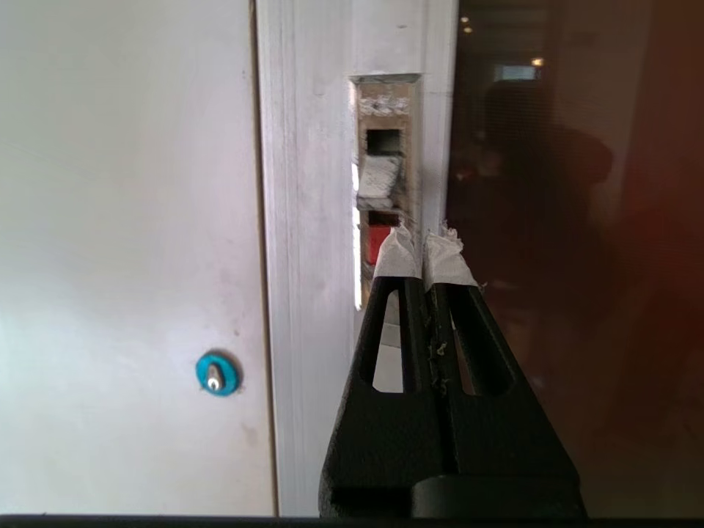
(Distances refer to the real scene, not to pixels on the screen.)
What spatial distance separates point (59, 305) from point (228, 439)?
244mm

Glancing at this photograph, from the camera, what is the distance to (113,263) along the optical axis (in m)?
0.509

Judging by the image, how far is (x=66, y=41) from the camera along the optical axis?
45.3 cm

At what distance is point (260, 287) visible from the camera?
462 mm

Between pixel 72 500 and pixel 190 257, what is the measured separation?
398mm

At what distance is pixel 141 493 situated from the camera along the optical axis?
58.4cm

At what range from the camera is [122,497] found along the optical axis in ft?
1.951

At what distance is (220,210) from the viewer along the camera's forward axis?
45.3 centimetres

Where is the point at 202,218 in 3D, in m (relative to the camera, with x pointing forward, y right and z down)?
(0.462, -0.143, -0.043)

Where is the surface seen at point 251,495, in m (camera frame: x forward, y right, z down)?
(0.532, -0.112, 0.259)

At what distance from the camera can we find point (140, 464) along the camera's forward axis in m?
0.572

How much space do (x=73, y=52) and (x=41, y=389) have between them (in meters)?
0.395

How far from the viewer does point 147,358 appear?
528mm

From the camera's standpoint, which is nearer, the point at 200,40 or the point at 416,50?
the point at 416,50

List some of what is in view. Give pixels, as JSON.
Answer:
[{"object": "red latch", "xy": [375, 243]}, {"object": "glass", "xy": [640, 293]}]

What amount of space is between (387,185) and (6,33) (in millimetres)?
490

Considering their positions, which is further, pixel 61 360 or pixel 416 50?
pixel 61 360

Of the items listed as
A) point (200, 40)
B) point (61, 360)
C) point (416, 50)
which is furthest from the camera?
point (61, 360)
